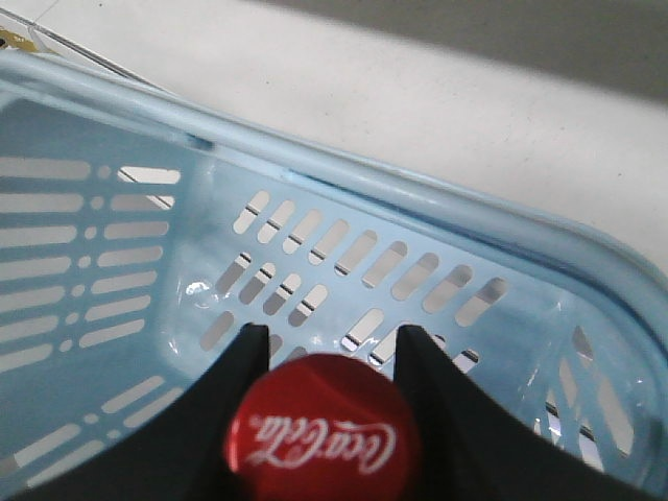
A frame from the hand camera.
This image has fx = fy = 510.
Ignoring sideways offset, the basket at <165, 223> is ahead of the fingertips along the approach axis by 212 mm.
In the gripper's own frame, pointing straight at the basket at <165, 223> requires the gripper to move down.
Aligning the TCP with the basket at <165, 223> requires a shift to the left.
